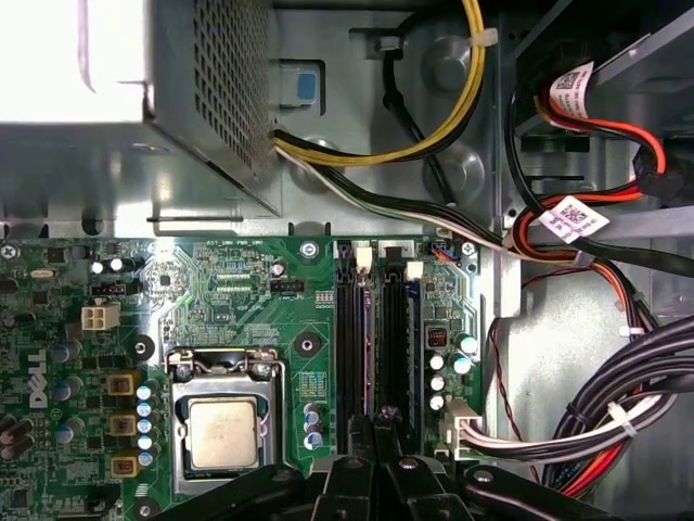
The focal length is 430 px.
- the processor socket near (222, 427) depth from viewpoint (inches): 7.5
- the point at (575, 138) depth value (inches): 8.1
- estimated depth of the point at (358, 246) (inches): 7.7
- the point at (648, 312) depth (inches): 6.5
